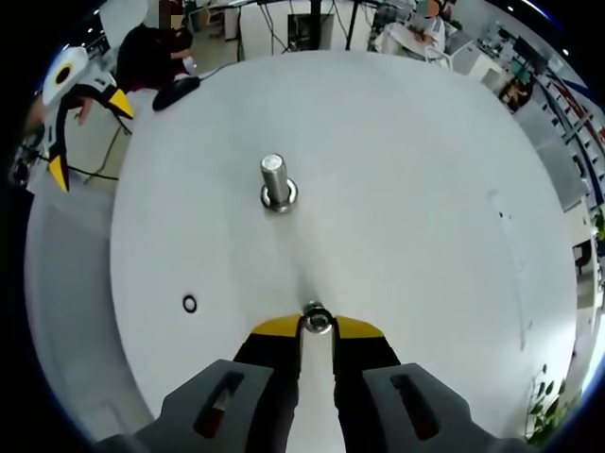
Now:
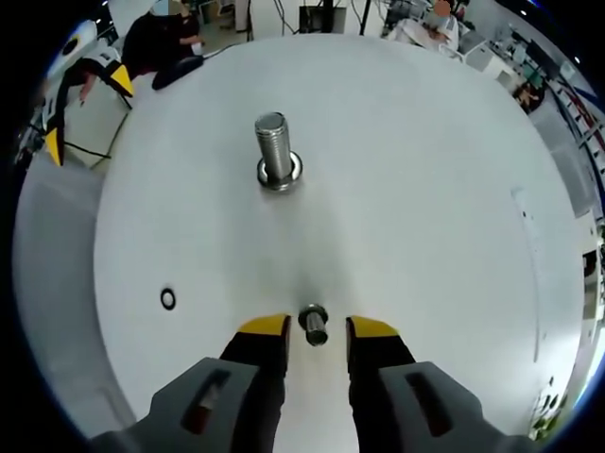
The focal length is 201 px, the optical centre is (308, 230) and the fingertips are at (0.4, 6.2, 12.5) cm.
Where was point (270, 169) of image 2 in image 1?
[272, 195]
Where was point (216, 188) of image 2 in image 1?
[225, 208]
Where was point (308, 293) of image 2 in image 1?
[310, 297]
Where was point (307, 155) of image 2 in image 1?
[301, 172]
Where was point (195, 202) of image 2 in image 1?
[206, 220]
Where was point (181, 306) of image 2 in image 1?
[203, 310]
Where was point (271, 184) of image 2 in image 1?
[273, 206]
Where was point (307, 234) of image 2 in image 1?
[305, 247]
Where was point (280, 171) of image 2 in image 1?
[280, 197]
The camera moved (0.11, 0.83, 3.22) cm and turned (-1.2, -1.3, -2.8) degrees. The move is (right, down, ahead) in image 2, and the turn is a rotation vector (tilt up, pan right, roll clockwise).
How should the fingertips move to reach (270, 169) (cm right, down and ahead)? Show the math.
In image 1: (272, 195)
Lens distortion: too large to triangulate
Estimated depth ~ 13.6 cm
Right of the camera ~ -2.7 cm
Down from the camera ~ -4.4 cm
Offset = (right, down, depth) - fingertips = (-2.7, -4.4, 13.6) - (0.4, 6.2, 12.5) = (-3.1, -10.6, 1.1) cm
Would the fingertips close on that exact spot? no
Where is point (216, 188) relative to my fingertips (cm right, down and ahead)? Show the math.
In image 1: (225, 208)
Lens distortion: too large to triangulate
Estimated depth ~ 16.4 cm
Right of the camera ~ -8.3 cm
Down from the camera ~ -3.8 cm
Offset = (right, down, depth) - fingertips = (-8.3, -3.8, 16.4) - (0.4, 6.2, 12.5) = (-8.7, -10.0, 3.9) cm
Would the fingertips close on that exact spot? no
